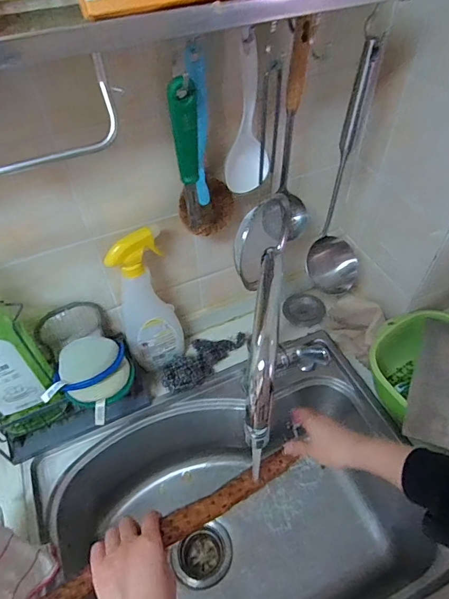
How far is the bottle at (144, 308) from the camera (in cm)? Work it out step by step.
Opposite edges: (125, 235), (163, 365)
Real span ≈ 21.3 cm
Span in the image = √((163 − 125)² + (365 − 235)²) = 135 px
Focal length ≈ 400 px
Depth = focal length × real span ÷ span in the image = 400 × 21.3 ÷ 135 = 63.1 cm
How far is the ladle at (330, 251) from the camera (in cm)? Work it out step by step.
Opposite edges: (366, 37), (340, 294)
Real span ≈ 35.1 cm
Span in the image = √((366 − 340)² + (294 − 37)²) = 258 px
Depth = focal length × real span ÷ span in the image = 400 × 35.1 ÷ 258 = 54.4 cm
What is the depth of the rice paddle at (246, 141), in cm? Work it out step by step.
Opposite edges: (247, 28), (246, 194)
Real span ≈ 20.0 cm
Span in the image = √((247 − 246)² + (194 − 28)²) = 166 px
Depth = focal length × real span ÷ span in the image = 400 × 20.0 ÷ 166 = 48.2 cm
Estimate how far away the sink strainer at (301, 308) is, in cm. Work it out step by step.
Opposite edges: (282, 310), (326, 310)
Real span ≈ 8.9 cm
Span in the image = 326 − 282 = 44 px
Depth = focal length × real span ÷ span in the image = 400 × 8.9 ÷ 44 = 80.9 cm
